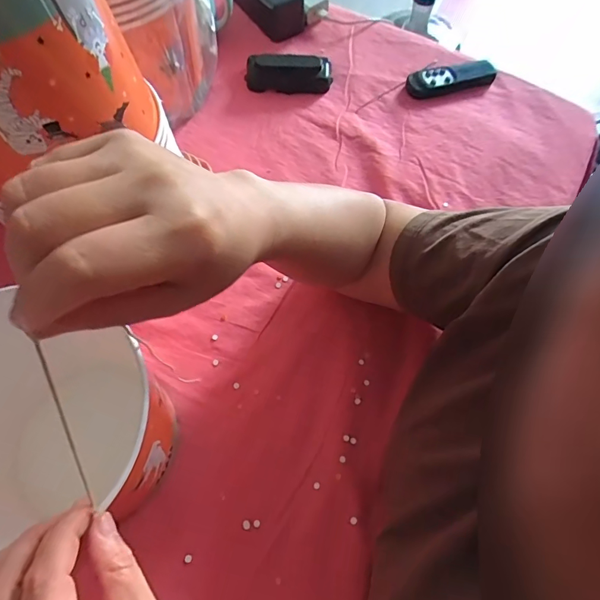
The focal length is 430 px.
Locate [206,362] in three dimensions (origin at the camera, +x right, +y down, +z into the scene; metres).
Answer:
(-0.087, 0.058, 0.396)

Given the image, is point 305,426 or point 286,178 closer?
point 305,426

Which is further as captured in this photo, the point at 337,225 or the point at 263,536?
the point at 263,536

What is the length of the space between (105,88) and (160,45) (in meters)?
0.169

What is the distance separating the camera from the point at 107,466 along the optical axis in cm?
40.8

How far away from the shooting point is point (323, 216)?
284 mm

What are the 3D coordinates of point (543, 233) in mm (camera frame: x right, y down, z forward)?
(147, -40, 257)

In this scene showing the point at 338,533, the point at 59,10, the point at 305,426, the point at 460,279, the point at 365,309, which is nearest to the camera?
the point at 59,10

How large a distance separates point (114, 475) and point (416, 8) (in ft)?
4.480

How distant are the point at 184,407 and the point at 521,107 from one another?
1.784 ft

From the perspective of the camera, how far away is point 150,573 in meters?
0.323

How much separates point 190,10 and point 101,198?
423 mm

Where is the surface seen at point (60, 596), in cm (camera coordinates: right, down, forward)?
(-10.2, 12.6, 18.2)

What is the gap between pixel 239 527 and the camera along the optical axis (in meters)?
0.340

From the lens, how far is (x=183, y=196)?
152mm

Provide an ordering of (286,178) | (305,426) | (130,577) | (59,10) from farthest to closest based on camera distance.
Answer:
(286,178) > (305,426) > (59,10) > (130,577)

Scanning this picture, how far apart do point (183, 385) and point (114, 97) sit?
0.235 m

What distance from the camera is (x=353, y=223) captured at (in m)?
0.324

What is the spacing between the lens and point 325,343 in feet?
1.324

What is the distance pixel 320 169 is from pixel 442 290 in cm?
25.3

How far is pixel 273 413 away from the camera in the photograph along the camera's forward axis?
376 mm

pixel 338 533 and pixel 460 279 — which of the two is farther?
pixel 338 533

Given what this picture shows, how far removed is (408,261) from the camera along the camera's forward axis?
1.062ft
